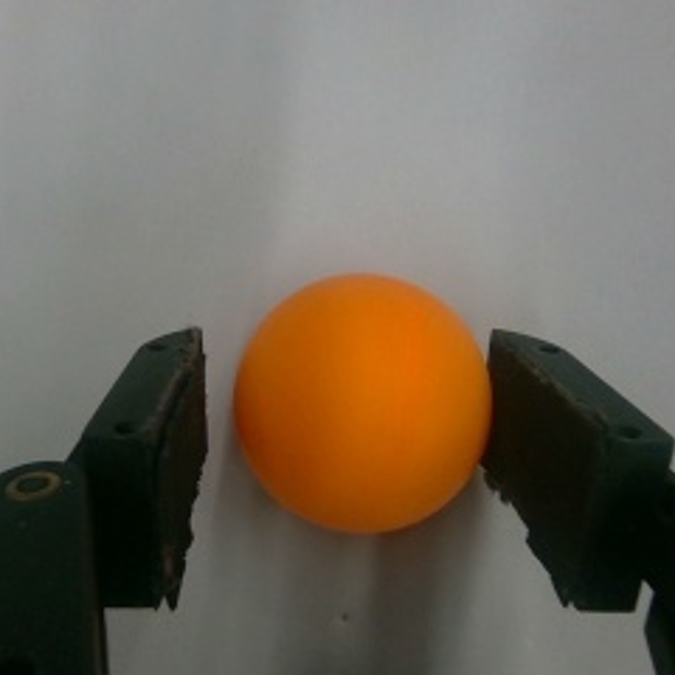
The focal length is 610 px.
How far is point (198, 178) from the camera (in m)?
0.134
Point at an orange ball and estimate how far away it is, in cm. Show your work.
Pixel: (364, 383)
Edges: (248, 346), (476, 460)
Apparent size = √((476 − 248)² + (460 − 346)²) = 255 px
Physical size ≈ 3.5 cm
Depth = focal length × physical size / apparent size = 610 × 3.5 / 255 = 8.4 cm
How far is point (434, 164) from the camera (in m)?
0.129
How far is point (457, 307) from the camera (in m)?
0.125
